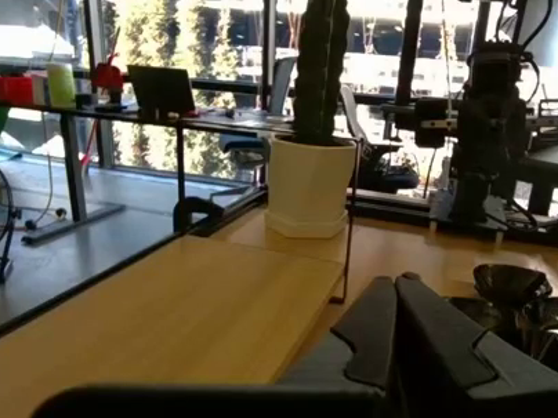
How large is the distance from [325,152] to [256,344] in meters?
0.322

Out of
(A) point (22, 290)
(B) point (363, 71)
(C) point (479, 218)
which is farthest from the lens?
(B) point (363, 71)

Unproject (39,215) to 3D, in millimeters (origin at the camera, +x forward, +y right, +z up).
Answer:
(2629, -1285, -40)

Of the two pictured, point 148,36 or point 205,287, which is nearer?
point 205,287

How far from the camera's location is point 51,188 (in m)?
2.933

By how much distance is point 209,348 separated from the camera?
34.8cm

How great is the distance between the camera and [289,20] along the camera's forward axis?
3112mm

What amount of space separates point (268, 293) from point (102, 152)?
3.560 metres

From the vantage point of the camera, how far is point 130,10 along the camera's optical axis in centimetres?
344.8

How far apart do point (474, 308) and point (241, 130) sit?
1.507 meters

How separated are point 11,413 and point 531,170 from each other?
41.23 inches

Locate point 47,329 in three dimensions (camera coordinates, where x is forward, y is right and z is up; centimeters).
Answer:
(38.6, -18.4, -9.7)

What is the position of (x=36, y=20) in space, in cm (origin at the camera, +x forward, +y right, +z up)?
(356.1, -174.5, 137.9)

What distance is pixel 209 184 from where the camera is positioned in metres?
3.516

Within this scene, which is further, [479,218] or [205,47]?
[205,47]

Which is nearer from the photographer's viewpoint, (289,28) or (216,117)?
(216,117)

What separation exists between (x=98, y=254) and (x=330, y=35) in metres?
2.001

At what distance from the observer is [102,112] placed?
2.068m

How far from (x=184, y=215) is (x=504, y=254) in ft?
1.568

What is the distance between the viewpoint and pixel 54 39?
3570 mm

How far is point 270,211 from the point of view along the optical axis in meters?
0.683

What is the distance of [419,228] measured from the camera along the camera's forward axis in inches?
28.68

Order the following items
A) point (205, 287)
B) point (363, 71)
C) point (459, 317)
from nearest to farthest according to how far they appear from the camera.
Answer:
point (459, 317) → point (205, 287) → point (363, 71)
